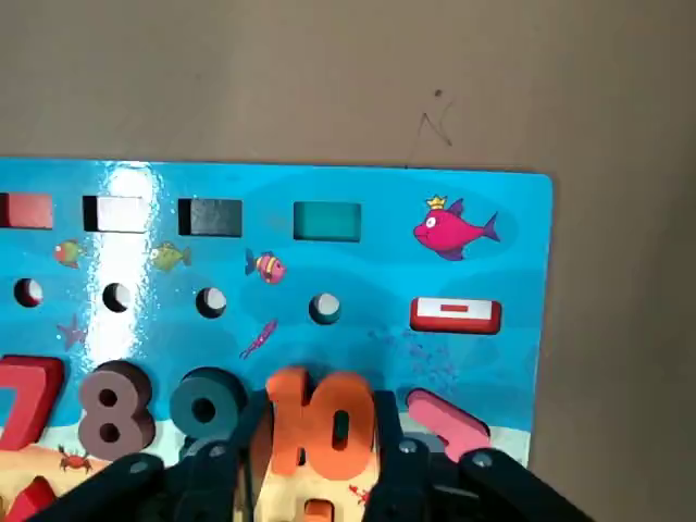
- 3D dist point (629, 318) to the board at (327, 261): 0.114 m
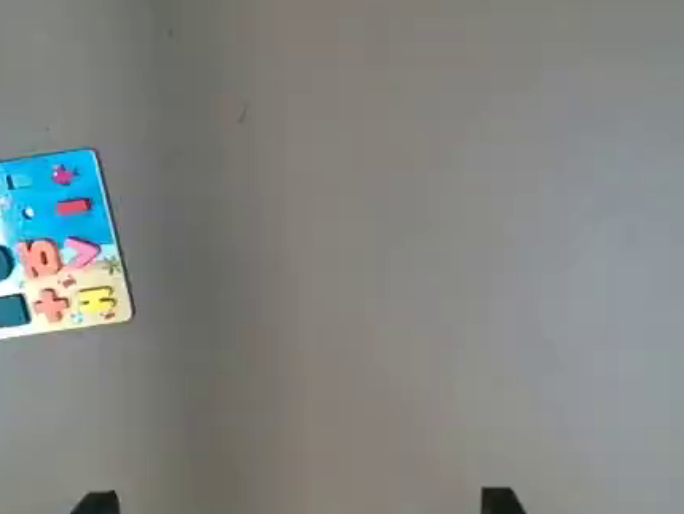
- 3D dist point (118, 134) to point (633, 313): 0.551 m
